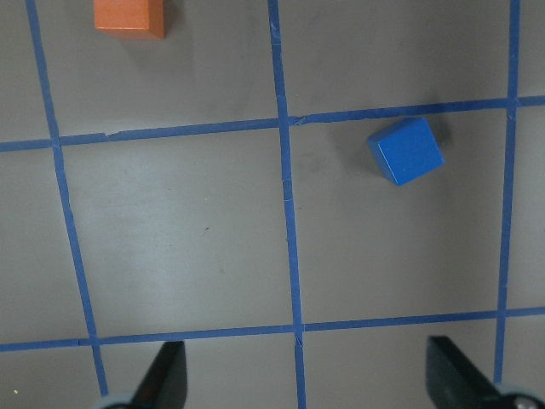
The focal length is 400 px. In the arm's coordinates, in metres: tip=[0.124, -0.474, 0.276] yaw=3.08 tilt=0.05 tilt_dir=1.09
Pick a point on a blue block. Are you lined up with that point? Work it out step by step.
Blue block: at (406, 151)
Where the gripper would land: (290, 218)
Offset right in the picture ≈ 0.108 m
Offset up in the picture ≈ 0.072 m
Picture right, in the arm's axes = (cos(yaw), sin(yaw)) = (cos(3.08), sin(3.08)) = (-0.998, 0.062)
Picture up, in the arm's axes = (-sin(yaw), cos(yaw)) = (-0.062, -0.998)
Move = offset right · picture right + offset up · picture up = 0.108 · (-0.998, 0.062) + 0.072 · (-0.062, -0.998) = (-0.112, -0.065) m
New position = tip + move = (0.124, -0.474) + (-0.112, -0.065) = (0.012, -0.539) m
Length of the move = √((-0.112)² + (-0.065)²) = 0.129 m
Lined up (within 0.02 m)? 0.129 ≥ 0.02, so no
